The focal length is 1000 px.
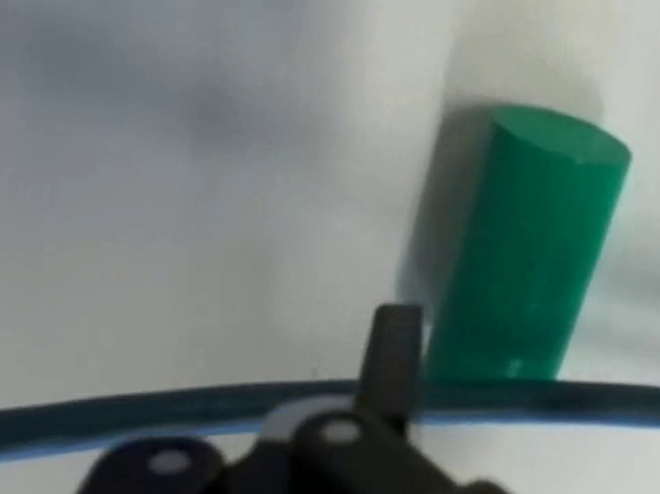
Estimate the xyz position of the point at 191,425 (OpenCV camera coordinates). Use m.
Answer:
(-0.022, 0.029, 0.168)

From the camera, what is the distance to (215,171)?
23.0cm

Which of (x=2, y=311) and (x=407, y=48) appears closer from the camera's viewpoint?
(x=407, y=48)

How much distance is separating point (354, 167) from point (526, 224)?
1.82 inches

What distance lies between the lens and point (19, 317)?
255 millimetres

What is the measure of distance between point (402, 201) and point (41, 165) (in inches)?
3.25

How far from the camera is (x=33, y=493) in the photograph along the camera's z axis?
278 millimetres

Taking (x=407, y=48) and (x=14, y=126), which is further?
(x=14, y=126)

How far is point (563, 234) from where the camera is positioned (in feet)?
0.63

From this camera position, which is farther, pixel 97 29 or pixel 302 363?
pixel 302 363

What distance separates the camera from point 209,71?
0.729 feet

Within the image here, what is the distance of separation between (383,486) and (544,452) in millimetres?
145

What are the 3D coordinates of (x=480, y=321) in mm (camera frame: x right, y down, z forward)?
(31, 15, 203)

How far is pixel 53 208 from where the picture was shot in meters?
0.24

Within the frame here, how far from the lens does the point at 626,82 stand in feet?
0.67

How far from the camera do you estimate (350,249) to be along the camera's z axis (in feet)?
0.76

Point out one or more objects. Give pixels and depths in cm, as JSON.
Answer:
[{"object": "green cylindrical block", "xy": [532, 251], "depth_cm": 19.4}]

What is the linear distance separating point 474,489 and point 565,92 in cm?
12.6
